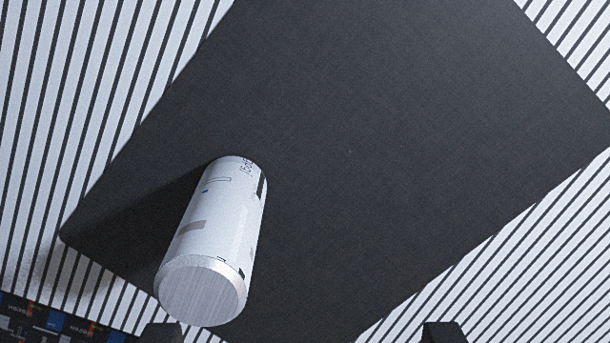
What distance is the can at (213, 246) from the camera at in cm? Round it. Say it as you would aloud. -> Twenty-six centimetres
What's the spatial distance between the can at (213, 246) and the spot at pixel (509, 203) in cm? Round it. Say it as you would aloud. -> Twenty-five centimetres
how far away is the spot at pixel (124, 336) from the camera in this shot
I need it in cm. Round it. Say it as you would aloud. -> One hundred sixty-eight centimetres
Does the spot at pixel (580, 144) fall at a range of less than 20 centimetres from the camera? (Y/N) -> N
Which is nearest the camera out of the spot at pixel (469, 302) and the spot at pixel (165, 120)? -> The spot at pixel (165, 120)
distance camera the spot at pixel (509, 203)
I need it in cm. Round it. Say it as you would aloud. -> Thirty-eight centimetres
Using depth, how far is the spot at pixel (165, 120) from the spot at pixel (376, 208) in cm? Round it. Say it as you would aloud. -> Eighteen centimetres
How far from the camera would you say the spot at pixel (376, 208) is in cm? Round it. Say it as you would aloud. -> Thirty-nine centimetres
